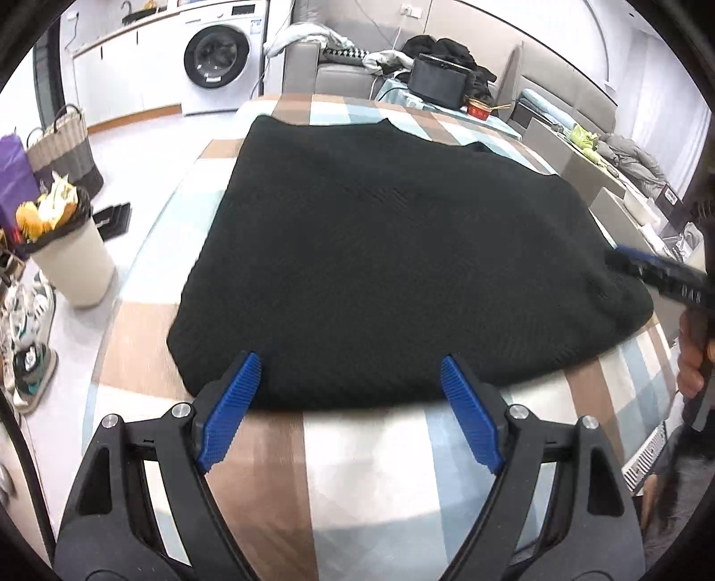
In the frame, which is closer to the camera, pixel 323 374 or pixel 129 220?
pixel 323 374

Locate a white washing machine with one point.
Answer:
(219, 58)

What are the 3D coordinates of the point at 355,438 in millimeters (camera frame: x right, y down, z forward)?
(4, 85, 133)

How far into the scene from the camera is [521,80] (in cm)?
190.9

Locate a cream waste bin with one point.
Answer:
(74, 268)

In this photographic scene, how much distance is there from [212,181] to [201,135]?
1.767m

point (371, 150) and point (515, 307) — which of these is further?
point (371, 150)

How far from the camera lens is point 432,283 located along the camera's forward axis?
0.593ft

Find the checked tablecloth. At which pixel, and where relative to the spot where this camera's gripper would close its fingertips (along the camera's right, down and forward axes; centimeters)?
(367,465), offset (1.1, 6.3, -0.7)

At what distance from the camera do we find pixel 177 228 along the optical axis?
23.3 cm

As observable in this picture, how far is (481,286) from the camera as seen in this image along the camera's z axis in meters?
0.185

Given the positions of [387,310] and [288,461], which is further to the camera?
[387,310]

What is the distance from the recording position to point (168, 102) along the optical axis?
5.395 ft

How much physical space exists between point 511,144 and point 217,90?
219.8 centimetres

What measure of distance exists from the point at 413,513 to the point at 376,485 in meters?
0.029

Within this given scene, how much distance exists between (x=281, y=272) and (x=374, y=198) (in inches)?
4.38

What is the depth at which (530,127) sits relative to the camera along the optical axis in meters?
0.958

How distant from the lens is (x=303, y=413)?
137 millimetres

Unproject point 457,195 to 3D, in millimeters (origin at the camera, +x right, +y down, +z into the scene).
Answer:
(112, -89, 257)

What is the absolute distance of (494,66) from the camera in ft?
6.311
